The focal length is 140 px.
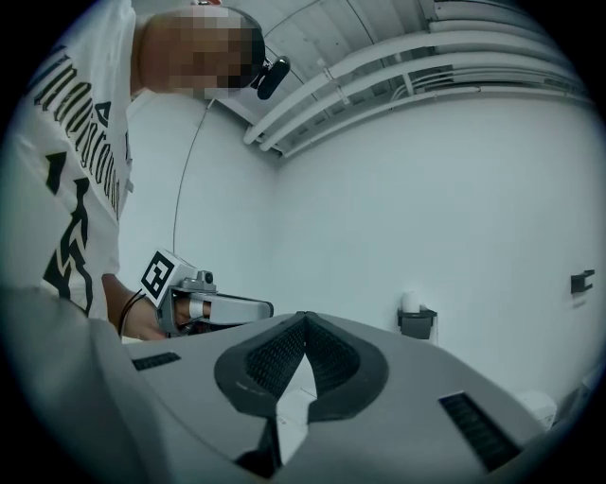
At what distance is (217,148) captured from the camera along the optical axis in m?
1.03

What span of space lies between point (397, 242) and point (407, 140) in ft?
2.51

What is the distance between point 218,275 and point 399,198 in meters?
1.33

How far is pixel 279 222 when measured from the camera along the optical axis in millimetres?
1369

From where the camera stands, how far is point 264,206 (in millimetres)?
1397

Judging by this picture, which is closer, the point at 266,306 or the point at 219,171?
the point at 266,306

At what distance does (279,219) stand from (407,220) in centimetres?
107.0

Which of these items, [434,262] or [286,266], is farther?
[286,266]

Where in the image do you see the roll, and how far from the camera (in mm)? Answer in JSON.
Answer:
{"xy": [411, 302], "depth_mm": 550}

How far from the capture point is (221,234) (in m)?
1.01

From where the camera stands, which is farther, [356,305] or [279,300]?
[279,300]

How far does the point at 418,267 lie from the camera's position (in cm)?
62.5

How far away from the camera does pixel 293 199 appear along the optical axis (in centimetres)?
132.6

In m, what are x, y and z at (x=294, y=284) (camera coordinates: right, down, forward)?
(-0.082, 0.336, 1.094)

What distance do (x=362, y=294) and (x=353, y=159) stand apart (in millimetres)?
998

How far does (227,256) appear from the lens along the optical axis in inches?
40.57

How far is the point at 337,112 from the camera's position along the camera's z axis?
123.4 cm

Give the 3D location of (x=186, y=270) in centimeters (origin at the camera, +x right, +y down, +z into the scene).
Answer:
(-17.5, 4.4, 17.4)
